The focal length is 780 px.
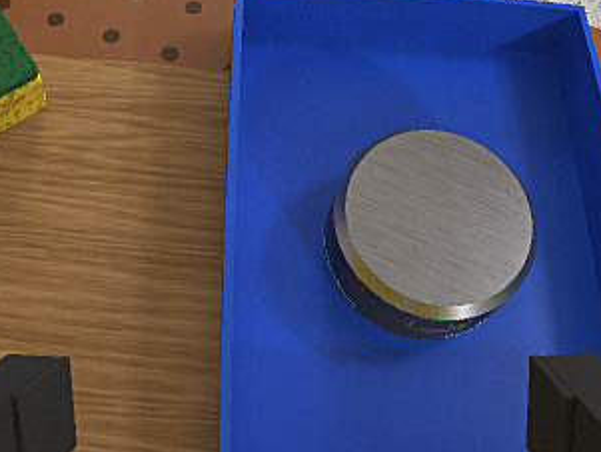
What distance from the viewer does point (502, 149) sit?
0.363 m

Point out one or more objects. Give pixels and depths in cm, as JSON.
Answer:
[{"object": "tray", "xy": [292, 315], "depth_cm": 31.8}, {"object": "can", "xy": [428, 233], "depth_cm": 30.1}]

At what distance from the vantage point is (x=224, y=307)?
277 mm

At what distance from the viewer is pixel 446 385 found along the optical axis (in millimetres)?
313

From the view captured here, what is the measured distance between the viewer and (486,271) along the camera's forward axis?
29.7 cm

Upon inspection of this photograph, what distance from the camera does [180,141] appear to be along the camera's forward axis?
13.71 inches
